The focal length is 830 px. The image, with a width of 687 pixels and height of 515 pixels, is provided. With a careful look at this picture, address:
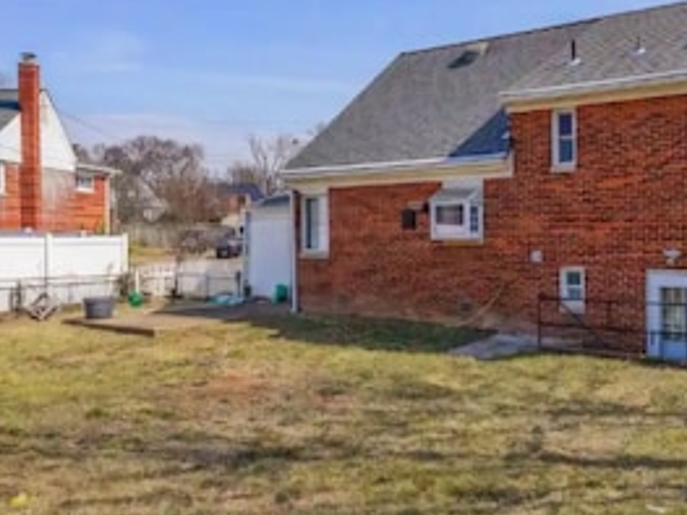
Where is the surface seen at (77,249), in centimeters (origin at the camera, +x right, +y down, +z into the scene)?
(-640, -25, 2257)

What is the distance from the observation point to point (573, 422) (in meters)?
8.18

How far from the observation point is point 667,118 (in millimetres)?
11662

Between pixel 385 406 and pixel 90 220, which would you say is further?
pixel 90 220

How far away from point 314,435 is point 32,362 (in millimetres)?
6773

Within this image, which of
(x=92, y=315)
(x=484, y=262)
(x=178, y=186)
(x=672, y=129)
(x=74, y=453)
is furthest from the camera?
(x=178, y=186)

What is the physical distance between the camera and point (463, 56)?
60.3 feet

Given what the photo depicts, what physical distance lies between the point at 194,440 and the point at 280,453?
1047 mm

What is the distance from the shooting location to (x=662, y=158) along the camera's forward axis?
38.6ft

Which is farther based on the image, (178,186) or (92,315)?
(178,186)

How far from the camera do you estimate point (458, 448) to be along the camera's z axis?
7.52 meters

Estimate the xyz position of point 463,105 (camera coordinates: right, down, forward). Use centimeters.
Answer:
(244, -306, 1648)

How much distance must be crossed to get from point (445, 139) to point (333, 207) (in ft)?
9.57

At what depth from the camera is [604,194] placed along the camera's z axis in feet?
41.2

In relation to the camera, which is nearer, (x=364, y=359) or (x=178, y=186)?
(x=364, y=359)

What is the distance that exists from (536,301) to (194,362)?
17.8ft

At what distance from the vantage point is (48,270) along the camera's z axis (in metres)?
21.5

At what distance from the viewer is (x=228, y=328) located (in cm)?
1624

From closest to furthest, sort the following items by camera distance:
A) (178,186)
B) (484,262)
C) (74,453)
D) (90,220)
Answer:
(74,453) < (484,262) < (90,220) < (178,186)

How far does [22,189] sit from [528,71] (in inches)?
733

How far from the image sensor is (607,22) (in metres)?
15.5

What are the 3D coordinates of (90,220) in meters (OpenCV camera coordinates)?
(-8.97, -1.42, 33.09)

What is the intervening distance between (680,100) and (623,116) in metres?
1.00
